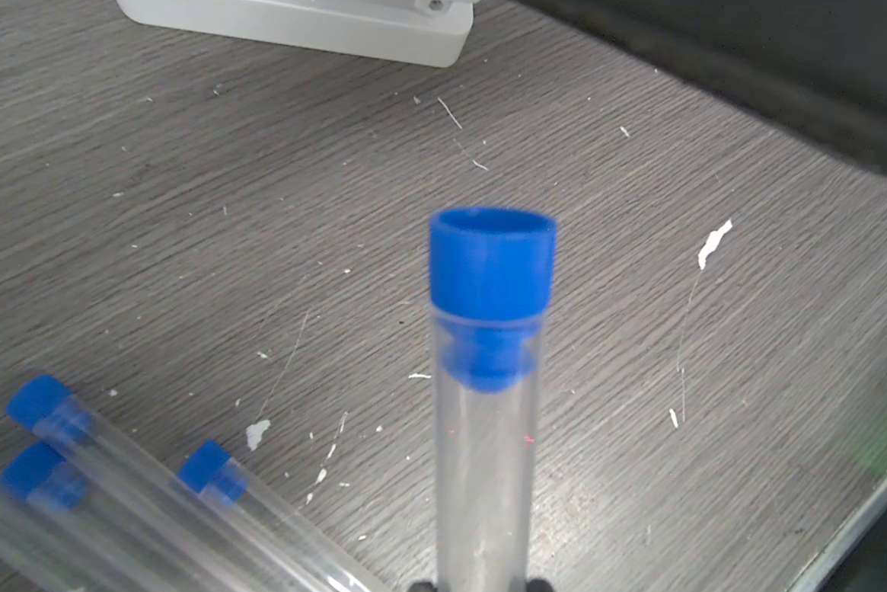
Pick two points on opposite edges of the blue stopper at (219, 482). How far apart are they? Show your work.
True size ≈ 2.2 cm
Edges: (192, 454), (237, 500)
Size in pixels = sqrt((237 - 192)^2 + (500 - 454)^2) = 64 px
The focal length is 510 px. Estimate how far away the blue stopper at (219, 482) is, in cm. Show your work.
Depth = focal length * true size / size in pixels = 510 * 2.2 / 64 = 17.5 cm
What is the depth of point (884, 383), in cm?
29.3
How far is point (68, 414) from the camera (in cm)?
16.6
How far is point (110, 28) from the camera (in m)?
0.20
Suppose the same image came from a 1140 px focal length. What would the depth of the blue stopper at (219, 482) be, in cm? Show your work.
Depth = focal length * true size / size in pixels = 1140 * 2.2 / 64 = 39.2 cm
